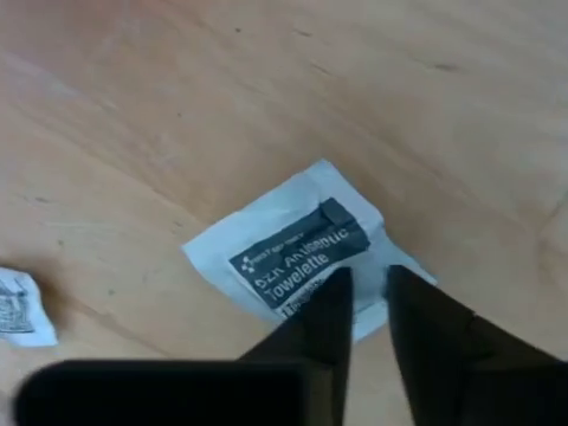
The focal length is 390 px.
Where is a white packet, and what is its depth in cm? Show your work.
Location: (307, 231)
Endpoints: (250, 311), (377, 211)
Size in the image = sqrt((377 - 250)^2 + (311 - 211)^2) = 162 px
Physical size: about 4.6 cm
Distance from the camera = focal length * physical size / size in the image = 390 * 4.6 / 162 = 11.1 cm
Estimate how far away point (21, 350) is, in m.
0.137
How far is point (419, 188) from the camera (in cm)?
10.9
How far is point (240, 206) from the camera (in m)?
0.116
